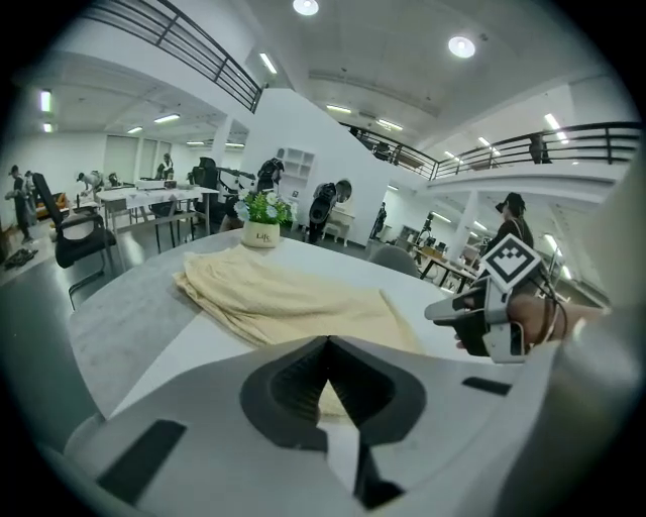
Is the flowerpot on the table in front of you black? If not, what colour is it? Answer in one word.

Cream

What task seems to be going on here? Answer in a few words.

Folding or handling cloth

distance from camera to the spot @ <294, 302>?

Approx. 27 centimeters

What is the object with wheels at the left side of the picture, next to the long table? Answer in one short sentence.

It is a black office chair.

